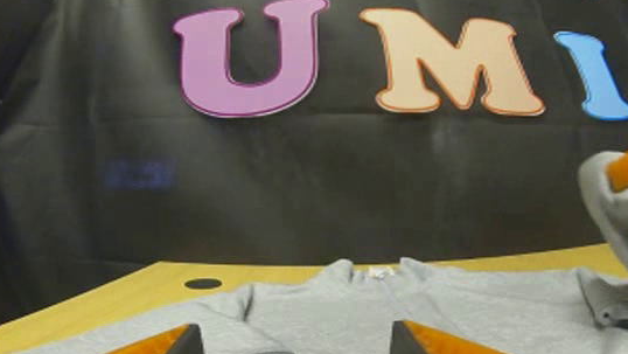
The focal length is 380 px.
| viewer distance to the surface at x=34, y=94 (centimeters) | 63 |
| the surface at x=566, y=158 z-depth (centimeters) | 61 |
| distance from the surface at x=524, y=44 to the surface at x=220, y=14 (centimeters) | 64 |
